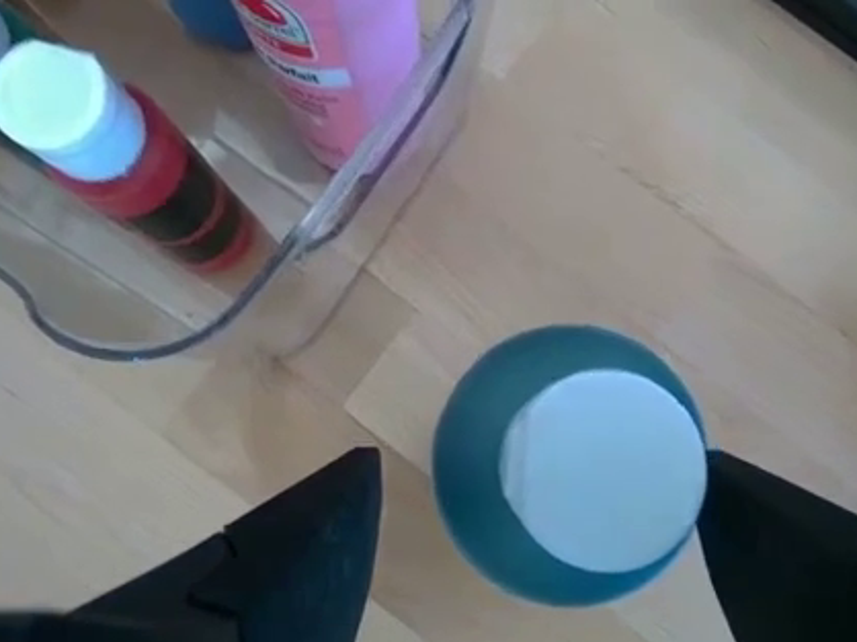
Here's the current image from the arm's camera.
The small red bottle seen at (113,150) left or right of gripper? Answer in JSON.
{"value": "left"}

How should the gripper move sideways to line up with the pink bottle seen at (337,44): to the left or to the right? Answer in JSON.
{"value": "left"}

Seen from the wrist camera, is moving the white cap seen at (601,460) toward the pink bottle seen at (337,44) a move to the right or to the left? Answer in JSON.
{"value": "left"}

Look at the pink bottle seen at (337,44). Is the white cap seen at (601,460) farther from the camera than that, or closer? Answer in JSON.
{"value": "closer"}

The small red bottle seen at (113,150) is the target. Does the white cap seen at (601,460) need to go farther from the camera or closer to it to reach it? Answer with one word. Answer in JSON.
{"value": "farther"}

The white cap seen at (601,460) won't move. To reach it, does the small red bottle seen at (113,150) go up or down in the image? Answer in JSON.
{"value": "down"}

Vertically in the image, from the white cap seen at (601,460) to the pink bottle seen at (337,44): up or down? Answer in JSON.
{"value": "up"}

